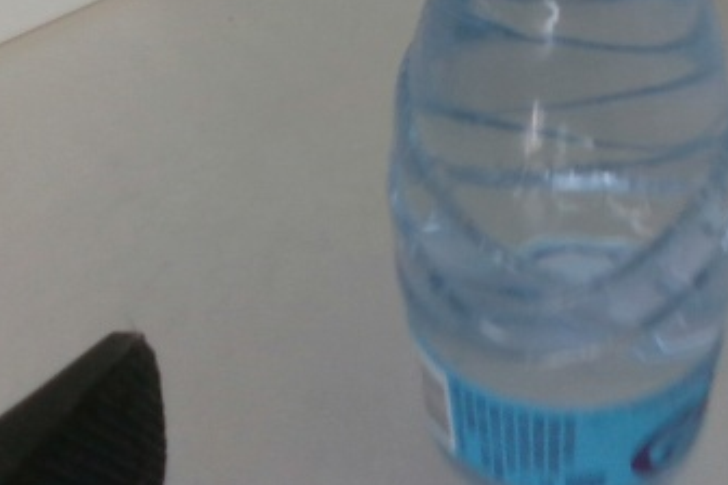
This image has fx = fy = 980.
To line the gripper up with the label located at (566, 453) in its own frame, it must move 50 mm down.
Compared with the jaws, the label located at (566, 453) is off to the right.
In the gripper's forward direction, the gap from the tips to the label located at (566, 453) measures 57 mm.
